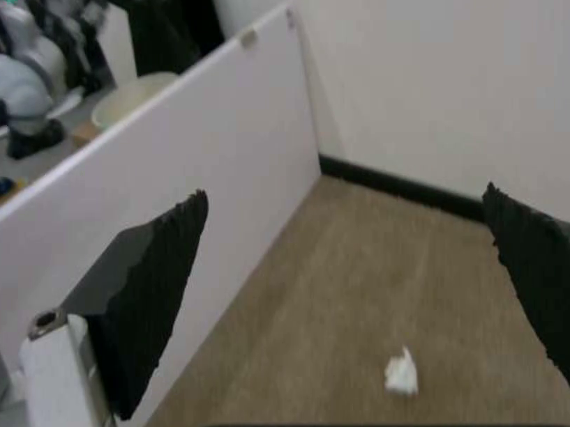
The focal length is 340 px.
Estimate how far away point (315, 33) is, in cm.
82.9
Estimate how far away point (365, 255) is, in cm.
82.9
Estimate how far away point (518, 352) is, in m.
0.631
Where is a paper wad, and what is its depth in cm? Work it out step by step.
Location: (402, 375)
Edge pixels: (384, 370), (416, 370)
Span in pixels = 416 − 384 = 32 px
Physical span ≈ 6.0 cm
Distance from the camera = focal length × physical span ÷ span in pixels = 340 × 6.0 ÷ 32 = 63.8 cm
